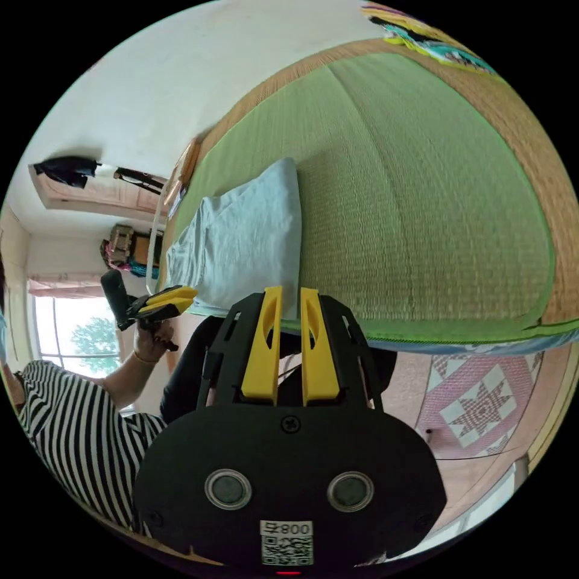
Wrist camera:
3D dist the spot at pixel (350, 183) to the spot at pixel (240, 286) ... 28.5 cm
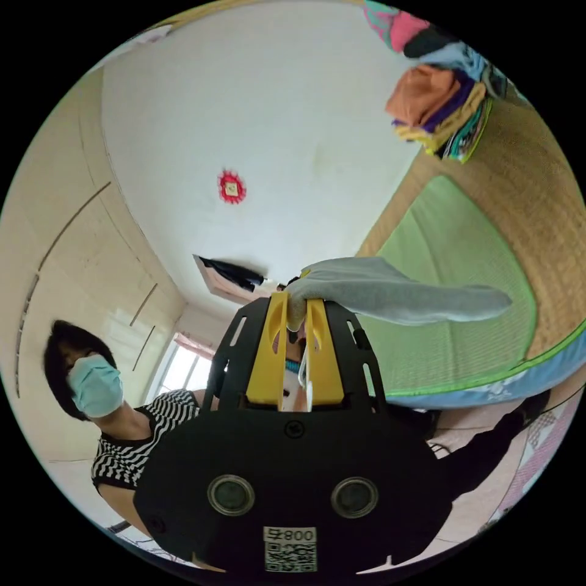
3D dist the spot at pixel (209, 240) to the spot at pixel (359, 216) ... 164.4 cm
